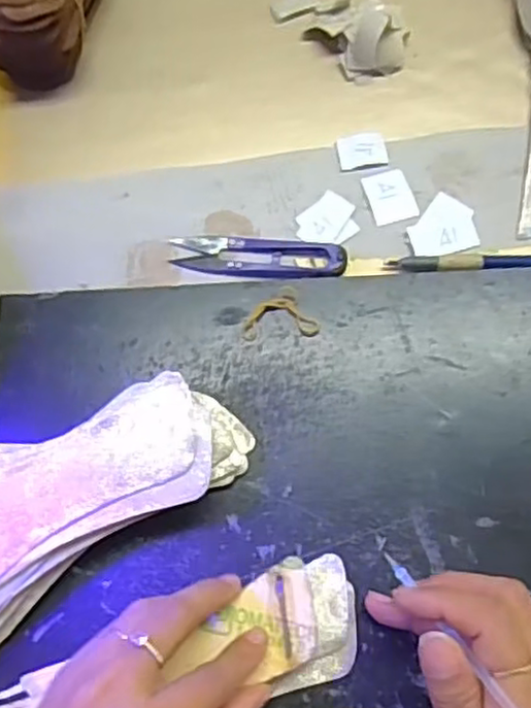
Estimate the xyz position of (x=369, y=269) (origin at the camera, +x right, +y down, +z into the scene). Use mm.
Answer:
(60, -48, 427)

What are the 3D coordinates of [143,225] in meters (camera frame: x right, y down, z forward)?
(-0.073, -0.076, 0.438)

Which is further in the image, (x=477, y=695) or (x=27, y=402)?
(x=27, y=402)

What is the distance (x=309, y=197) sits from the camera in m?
0.443

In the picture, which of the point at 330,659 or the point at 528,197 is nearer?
the point at 330,659

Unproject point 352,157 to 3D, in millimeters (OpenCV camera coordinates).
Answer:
(51, -116, 450)

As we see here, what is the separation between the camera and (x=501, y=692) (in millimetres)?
267

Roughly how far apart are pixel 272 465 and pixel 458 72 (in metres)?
0.274

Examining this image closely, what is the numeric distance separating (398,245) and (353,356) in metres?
0.082

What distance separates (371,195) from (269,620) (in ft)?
0.832

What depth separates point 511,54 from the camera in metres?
0.472

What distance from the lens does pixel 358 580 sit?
354 millimetres

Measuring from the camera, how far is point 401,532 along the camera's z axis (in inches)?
14.26

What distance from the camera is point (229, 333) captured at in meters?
0.394

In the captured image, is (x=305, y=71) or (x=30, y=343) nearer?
(x=30, y=343)

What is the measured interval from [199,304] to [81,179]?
12.0 cm

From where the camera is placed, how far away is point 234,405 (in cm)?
38.3

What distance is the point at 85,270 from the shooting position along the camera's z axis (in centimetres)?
43.1

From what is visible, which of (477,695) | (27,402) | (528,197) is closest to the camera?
(477,695)

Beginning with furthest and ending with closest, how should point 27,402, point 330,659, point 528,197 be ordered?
1. point 528,197
2. point 27,402
3. point 330,659

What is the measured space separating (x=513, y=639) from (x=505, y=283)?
0.199 meters

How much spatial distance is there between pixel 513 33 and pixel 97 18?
261 millimetres

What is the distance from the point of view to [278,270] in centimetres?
42.4
